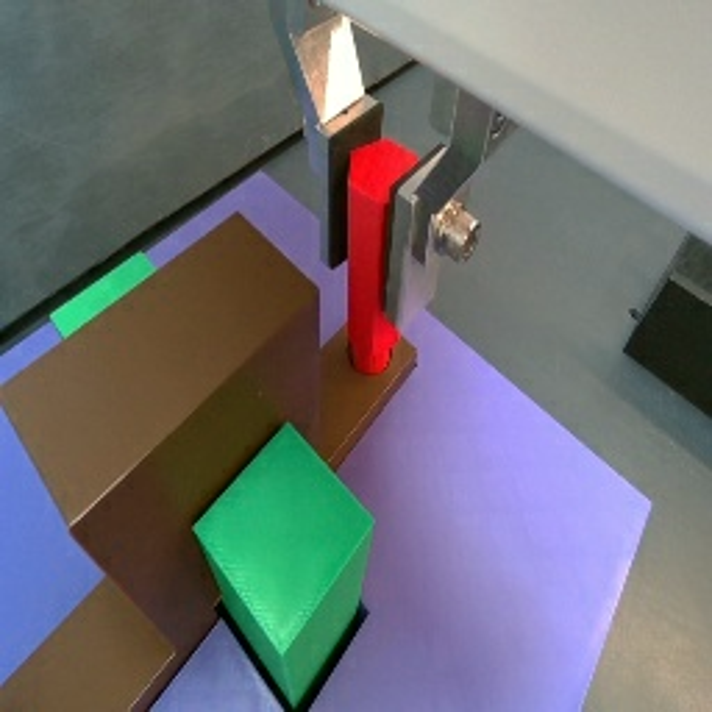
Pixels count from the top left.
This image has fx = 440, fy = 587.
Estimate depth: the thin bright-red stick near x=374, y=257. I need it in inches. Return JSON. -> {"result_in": 5.5}
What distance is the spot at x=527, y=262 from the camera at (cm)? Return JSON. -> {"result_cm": 31.3}
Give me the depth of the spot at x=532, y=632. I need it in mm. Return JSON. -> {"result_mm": 144}
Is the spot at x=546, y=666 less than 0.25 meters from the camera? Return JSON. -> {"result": true}
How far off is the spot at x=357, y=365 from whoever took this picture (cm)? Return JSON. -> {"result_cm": 17.6}
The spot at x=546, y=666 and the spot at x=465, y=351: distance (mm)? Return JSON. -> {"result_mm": 98}
